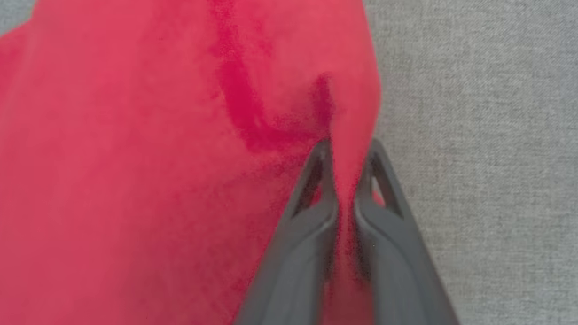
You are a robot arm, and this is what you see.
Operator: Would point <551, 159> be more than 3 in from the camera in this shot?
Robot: Yes.
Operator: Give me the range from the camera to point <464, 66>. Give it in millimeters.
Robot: 177 mm.
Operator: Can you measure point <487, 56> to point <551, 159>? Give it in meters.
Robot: 0.052 m.
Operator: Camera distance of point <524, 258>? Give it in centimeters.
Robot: 16.6 cm.
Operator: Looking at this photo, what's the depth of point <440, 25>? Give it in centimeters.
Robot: 18.1 cm.
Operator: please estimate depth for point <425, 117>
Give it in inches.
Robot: 6.9 in.
